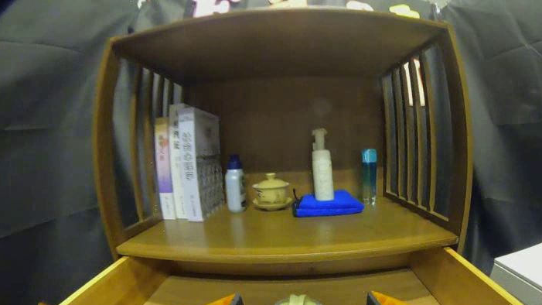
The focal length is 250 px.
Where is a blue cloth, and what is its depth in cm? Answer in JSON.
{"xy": [345, 205], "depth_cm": 49.7}
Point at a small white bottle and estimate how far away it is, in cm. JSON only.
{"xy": [321, 155], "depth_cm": 56.3}
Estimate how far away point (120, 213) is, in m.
0.329
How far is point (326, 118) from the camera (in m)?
0.630
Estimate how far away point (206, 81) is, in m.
0.575
